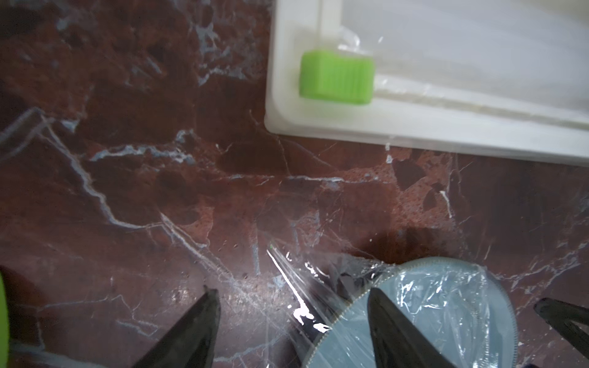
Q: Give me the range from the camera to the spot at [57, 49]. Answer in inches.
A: 4.3 inches.
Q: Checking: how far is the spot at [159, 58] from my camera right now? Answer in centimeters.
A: 12.0 centimeters.
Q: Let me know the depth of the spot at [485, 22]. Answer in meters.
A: 0.163 meters.
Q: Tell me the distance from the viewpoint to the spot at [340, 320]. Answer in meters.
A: 0.149 meters.
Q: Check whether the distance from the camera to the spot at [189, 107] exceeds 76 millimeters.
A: Yep.
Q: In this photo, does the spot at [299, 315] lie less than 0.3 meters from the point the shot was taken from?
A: Yep.
